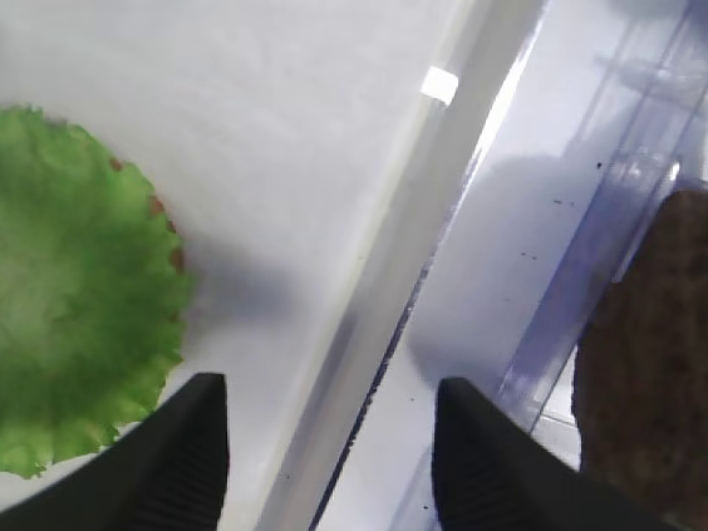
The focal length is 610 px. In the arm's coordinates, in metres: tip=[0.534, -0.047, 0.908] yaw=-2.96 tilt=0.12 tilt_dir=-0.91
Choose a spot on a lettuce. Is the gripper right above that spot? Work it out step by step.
Lettuce: at (62, 295)
Spot straight below the gripper: (351, 285)
Error right in the picture ≈ -0.087 m
Error up in the picture ≈ 0.002 m
Picture right, in the arm's axes = (cos(yaw), sin(yaw)) = (cos(-2.96), sin(-2.96)) = (-0.984, -0.181)
Picture up, in the arm's axes = (-sin(yaw), cos(yaw)) = (0.181, -0.984)
Move = error right × picture right + error up × picture up = -0.087 × (-0.984, -0.181) + 0.002 × (0.181, -0.984) = (0.086, 0.014) m
Goal = tip + move = (0.534, -0.047) + (0.086, 0.014) = (0.620, -0.033) m
Length of the move = √(0.086² + 0.014²) = 0.087 m
Lined up (within 0.02 m)? 0.087 ≥ 0.02, so no
